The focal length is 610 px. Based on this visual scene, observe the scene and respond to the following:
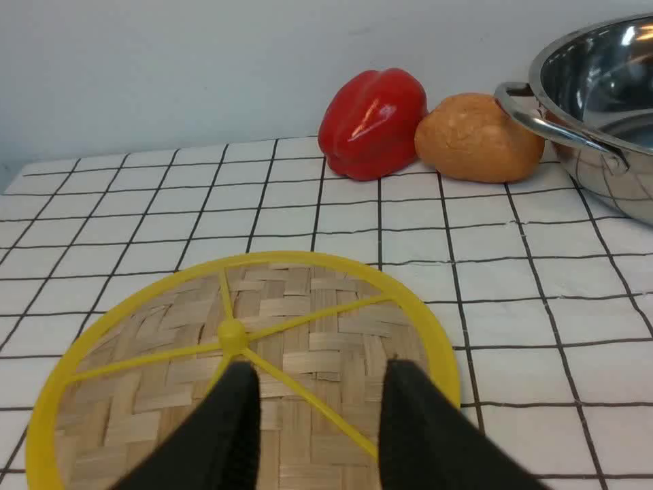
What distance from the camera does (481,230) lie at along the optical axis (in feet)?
1.332

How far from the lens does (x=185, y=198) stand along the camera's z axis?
0.472m

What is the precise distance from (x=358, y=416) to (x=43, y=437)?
146 mm

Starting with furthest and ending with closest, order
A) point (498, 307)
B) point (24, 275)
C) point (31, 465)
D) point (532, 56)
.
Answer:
1. point (532, 56)
2. point (24, 275)
3. point (498, 307)
4. point (31, 465)

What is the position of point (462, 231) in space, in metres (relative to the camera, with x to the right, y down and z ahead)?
(0.089, -0.009, 0.407)

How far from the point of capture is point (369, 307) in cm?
33.4

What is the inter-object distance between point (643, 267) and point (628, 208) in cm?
4.5

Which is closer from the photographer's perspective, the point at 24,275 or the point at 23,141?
the point at 24,275

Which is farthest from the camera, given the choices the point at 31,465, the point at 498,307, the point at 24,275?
the point at 24,275

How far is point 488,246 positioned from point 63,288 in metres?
0.275

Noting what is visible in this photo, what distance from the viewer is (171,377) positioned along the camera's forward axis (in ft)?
0.982

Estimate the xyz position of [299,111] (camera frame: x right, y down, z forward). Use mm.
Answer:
(-23, -114, 526)

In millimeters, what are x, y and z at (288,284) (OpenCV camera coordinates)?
(-22, 23, 355)

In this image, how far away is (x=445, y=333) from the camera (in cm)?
31.7

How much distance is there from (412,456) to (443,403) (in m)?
0.010

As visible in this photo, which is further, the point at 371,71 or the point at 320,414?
the point at 371,71

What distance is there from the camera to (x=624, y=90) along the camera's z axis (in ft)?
1.608

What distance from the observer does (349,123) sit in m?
0.442

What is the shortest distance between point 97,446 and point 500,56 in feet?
1.346

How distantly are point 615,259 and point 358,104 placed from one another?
199mm

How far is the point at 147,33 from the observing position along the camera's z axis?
0.484 m

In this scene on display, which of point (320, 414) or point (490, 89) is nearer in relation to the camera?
point (320, 414)

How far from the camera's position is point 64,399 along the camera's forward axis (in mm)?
301
